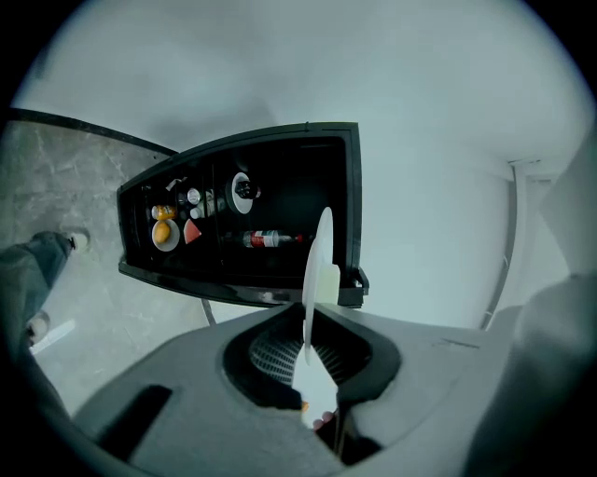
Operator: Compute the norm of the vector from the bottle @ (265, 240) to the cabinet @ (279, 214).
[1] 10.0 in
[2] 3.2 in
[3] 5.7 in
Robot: 3
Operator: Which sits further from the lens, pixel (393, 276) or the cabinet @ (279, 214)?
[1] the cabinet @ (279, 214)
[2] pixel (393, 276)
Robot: 2
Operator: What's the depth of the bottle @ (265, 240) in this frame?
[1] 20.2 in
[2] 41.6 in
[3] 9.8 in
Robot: 1
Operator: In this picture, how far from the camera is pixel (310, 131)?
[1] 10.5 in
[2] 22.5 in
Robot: 1
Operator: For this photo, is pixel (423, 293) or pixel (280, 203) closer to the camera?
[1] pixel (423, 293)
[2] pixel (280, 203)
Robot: 2
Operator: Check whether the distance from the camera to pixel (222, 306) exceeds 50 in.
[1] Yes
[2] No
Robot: 2
